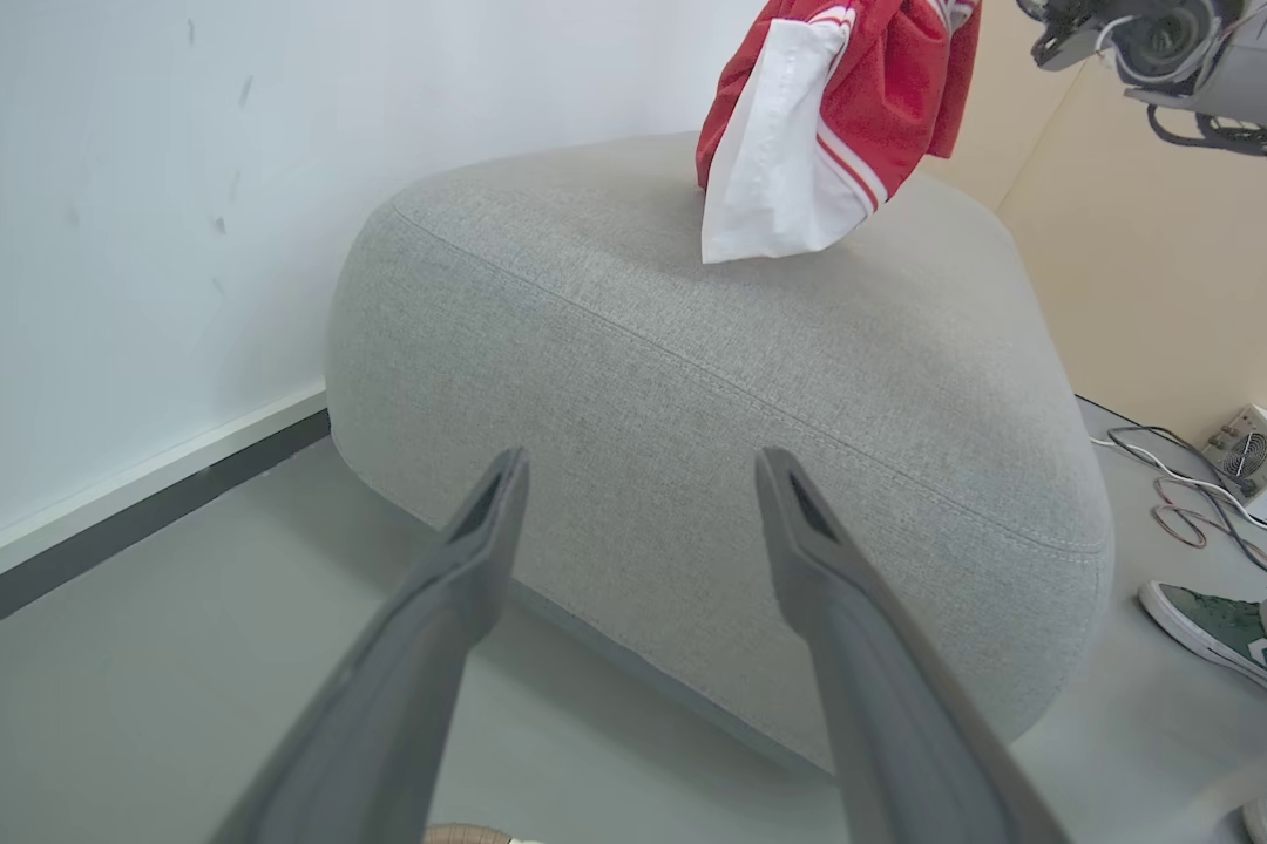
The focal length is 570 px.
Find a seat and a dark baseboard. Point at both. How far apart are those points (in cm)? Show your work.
Seat: pixel (706, 387), depth ≈ 32.2 cm
Dark baseboard: pixel (99, 528), depth ≈ 42.1 cm
Difference in the image plane ≈ 47.0 cm
Depth difference = 42.1 - 32.2 = 9.9 cm
Total distance = sqrt(difference in the image plane^2 + depth difference^2) = sqrt(47.0^2 + 9.9^2) = 48.0 cm
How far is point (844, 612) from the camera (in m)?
0.084
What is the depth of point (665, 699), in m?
0.506
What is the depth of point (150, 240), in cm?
36.7
